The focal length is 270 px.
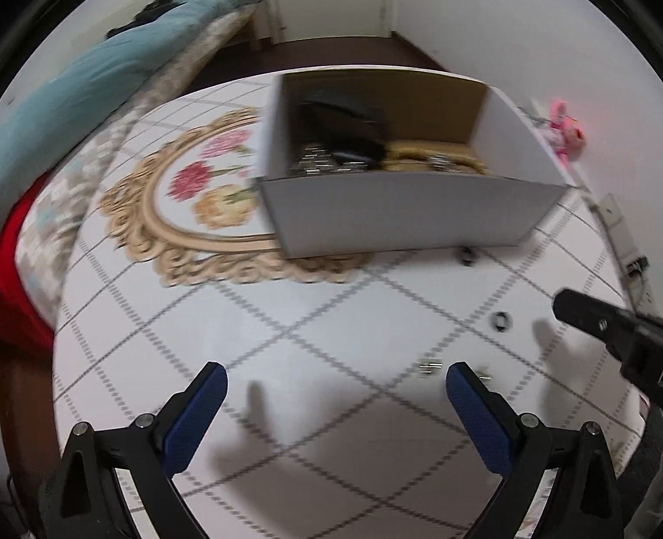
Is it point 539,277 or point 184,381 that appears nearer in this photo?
point 184,381

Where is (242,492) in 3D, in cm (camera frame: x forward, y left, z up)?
(10.4, 5.1, -12.3)

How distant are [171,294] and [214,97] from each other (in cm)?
27.4

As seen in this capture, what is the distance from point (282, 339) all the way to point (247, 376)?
2.9cm

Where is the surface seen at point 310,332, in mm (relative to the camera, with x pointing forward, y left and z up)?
(145, 11, -35)

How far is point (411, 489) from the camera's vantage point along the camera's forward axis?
0.103 metres

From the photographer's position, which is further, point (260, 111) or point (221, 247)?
point (260, 111)

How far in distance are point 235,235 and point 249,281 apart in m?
0.038

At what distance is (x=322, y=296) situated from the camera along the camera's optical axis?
0.504 ft

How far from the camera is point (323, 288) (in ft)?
0.510

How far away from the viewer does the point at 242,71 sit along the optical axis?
121.6 cm

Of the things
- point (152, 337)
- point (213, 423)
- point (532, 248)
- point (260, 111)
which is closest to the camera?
point (213, 423)

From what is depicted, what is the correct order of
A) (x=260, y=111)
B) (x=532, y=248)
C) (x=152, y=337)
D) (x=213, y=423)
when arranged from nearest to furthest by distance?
(x=213, y=423) < (x=152, y=337) < (x=532, y=248) < (x=260, y=111)

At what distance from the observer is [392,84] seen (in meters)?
0.163

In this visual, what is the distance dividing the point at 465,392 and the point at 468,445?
63mm

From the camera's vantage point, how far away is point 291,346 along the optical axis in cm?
14.1

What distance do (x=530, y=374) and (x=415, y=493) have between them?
0.102m

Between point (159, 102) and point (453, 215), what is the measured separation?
55.1 cm

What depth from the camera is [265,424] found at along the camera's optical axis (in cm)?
12.3

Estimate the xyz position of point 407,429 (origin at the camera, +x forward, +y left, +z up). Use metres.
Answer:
(0.119, -0.040, -0.085)

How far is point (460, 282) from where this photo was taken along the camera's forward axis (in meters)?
0.155

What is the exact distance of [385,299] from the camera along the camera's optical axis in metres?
0.151
